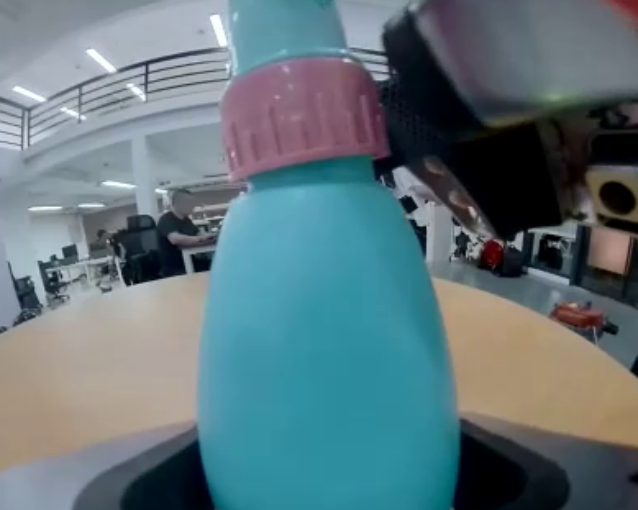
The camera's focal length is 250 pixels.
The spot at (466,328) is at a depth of 10.0 inches.
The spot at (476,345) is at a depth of 8.5 inches.
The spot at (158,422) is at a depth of 5.4 inches.
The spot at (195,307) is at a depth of 15.2 inches.
